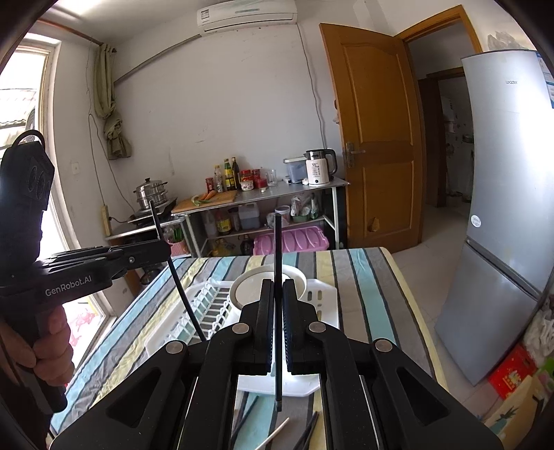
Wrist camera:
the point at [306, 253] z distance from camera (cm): 63.7
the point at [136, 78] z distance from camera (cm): 126.1
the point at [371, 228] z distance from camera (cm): 164.9
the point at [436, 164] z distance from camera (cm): 235.3
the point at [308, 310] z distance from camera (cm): 9.2
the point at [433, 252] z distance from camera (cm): 161.7
